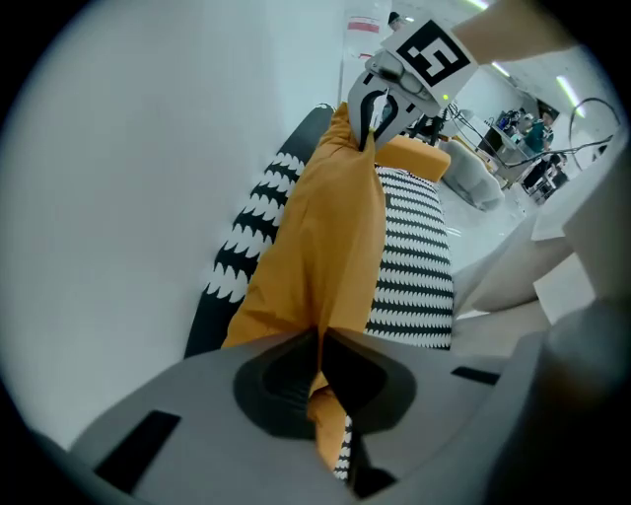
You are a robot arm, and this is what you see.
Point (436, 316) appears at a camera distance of 40 centimetres.
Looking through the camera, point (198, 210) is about 15 centimetres away.
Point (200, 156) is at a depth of 13 centimetres.
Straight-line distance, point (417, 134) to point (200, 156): 133 centimetres.
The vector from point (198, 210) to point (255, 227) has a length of 9 centimetres.
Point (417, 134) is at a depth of 79 centimetres.
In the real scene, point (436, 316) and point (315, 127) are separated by 73 centimetres, point to point.
